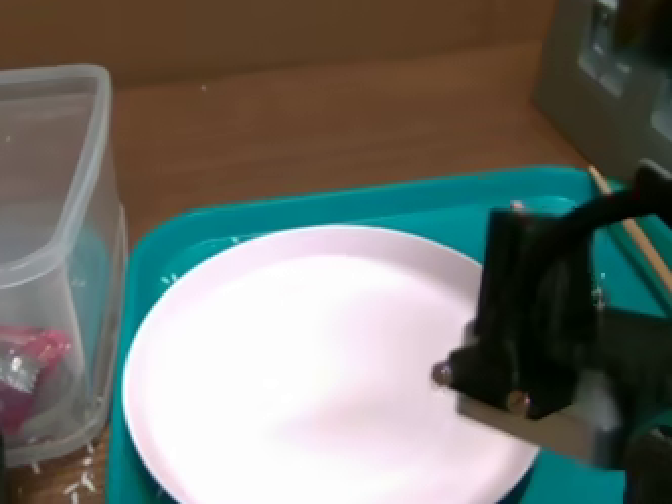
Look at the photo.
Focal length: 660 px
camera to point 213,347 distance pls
0.317 m
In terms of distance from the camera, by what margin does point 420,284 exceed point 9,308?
0.123 m
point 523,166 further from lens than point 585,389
yes
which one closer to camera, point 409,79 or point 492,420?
point 492,420
